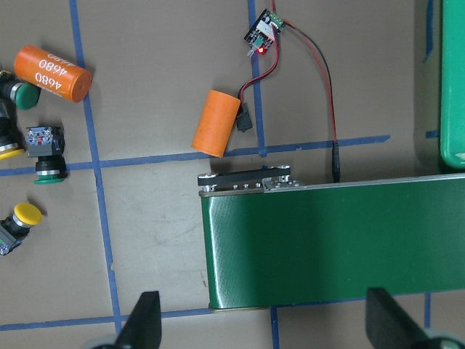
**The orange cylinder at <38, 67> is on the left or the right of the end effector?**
left

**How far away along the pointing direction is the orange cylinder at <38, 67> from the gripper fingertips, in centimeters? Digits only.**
28.1

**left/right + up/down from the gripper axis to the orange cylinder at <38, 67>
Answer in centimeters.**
26.2 to the left, 16.3 up

